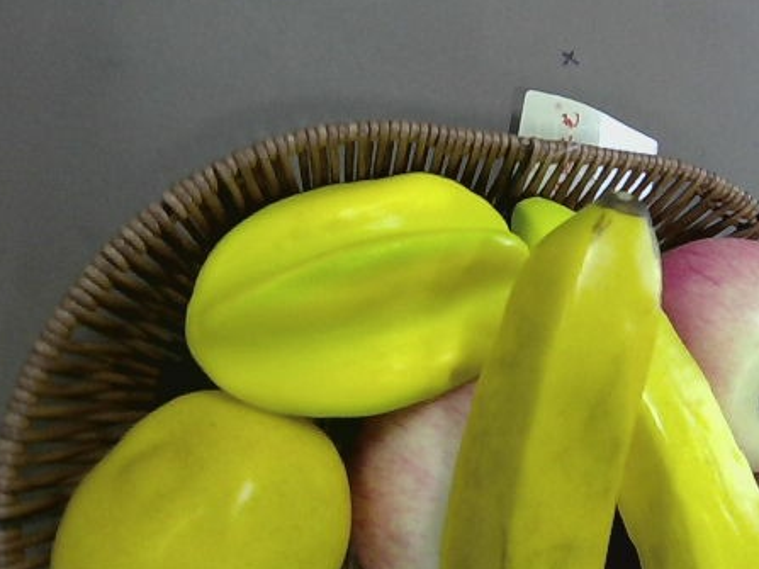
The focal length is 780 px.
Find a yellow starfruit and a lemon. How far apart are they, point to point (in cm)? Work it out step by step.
Yellow starfruit: at (350, 292), depth ≈ 21.2 cm
Lemon: at (199, 530), depth ≈ 18.9 cm
Offset across the image ≈ 6.5 cm
Depth offset = 21.2 − 18.9 = 2.3 cm
Total distance = √(offset across the image² + depth offset²) = √(6.5² + 2.3²) = 6.9 cm
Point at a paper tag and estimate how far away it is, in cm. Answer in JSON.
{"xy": [586, 123], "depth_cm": 31.5}
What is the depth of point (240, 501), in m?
0.194
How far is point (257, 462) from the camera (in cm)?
20.0
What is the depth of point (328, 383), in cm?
21.3
